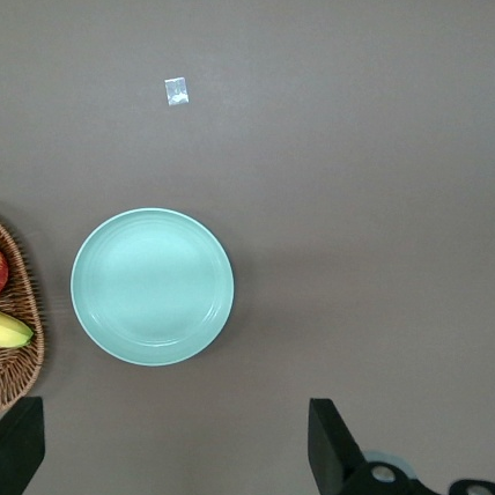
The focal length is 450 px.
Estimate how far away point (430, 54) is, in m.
0.530
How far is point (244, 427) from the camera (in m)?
0.601
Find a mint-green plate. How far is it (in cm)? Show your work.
Position in the image: (152, 288)
Endpoints: (71, 287), (234, 287)
Apparent size = 234 - 71 = 163 px
Physical size ≈ 20.0 cm
Distance from the camera = focal length · physical size / apparent size = 450 · 20.0 / 163 = 55.2 cm
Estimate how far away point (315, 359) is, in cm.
58.7
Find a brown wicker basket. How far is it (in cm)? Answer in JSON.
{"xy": [6, 355], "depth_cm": 57.7}
